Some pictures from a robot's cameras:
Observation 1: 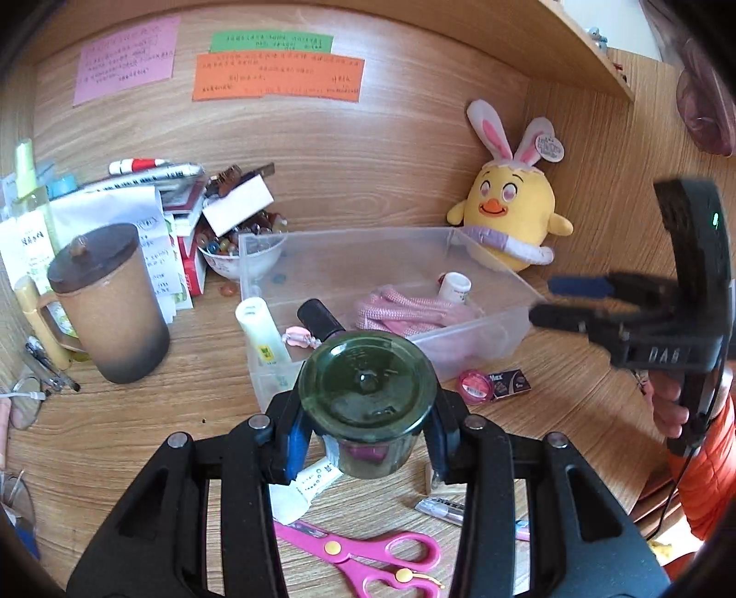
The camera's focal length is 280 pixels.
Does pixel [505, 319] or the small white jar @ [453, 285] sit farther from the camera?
small white jar @ [453, 285]

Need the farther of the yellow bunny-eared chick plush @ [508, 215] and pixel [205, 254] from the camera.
yellow bunny-eared chick plush @ [508, 215]

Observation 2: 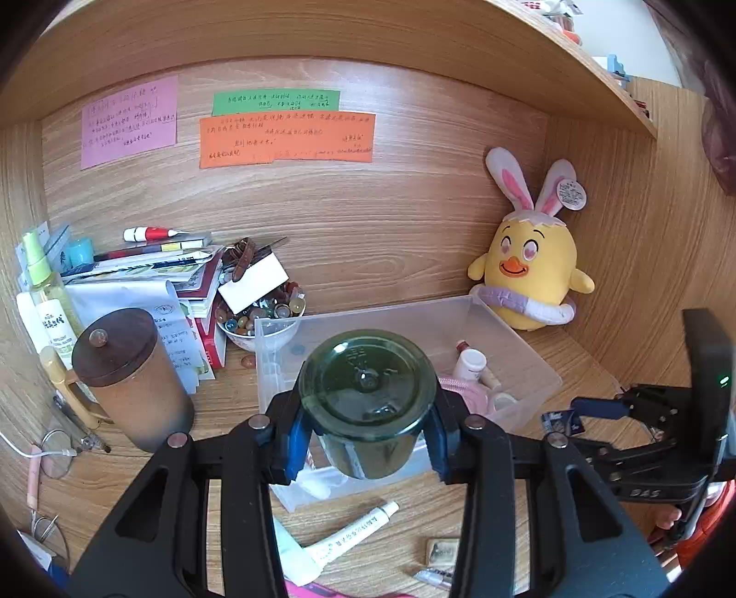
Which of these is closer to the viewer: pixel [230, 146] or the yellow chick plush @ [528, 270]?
pixel [230, 146]

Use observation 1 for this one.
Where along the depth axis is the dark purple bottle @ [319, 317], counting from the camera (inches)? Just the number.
9.5

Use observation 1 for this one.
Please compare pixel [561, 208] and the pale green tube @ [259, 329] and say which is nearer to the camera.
pale green tube @ [259, 329]

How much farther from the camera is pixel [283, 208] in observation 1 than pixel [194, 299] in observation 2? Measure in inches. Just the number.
4.9

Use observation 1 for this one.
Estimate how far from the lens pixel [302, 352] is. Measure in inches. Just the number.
9.5

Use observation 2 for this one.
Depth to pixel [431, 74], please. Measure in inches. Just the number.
10.9

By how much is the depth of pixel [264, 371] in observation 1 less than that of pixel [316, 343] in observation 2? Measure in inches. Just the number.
6.3

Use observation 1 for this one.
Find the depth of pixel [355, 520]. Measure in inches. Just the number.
5.3

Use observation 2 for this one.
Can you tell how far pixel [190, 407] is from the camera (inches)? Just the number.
8.9

